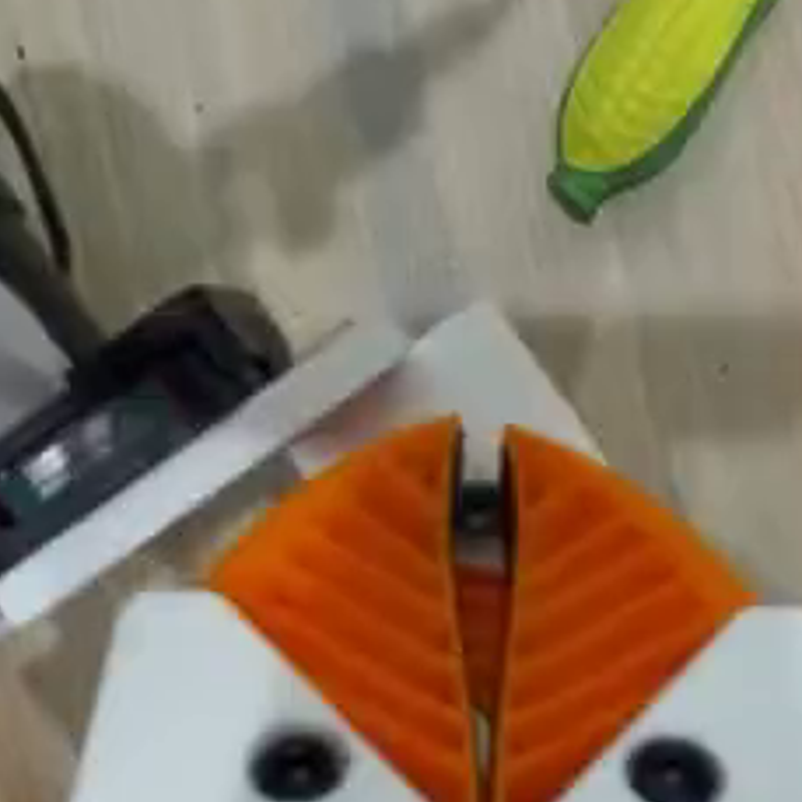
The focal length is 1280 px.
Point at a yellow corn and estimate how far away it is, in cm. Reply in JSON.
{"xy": [667, 47], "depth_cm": 33.3}
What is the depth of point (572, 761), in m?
0.146
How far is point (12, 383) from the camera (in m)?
0.183
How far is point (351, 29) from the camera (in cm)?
36.7
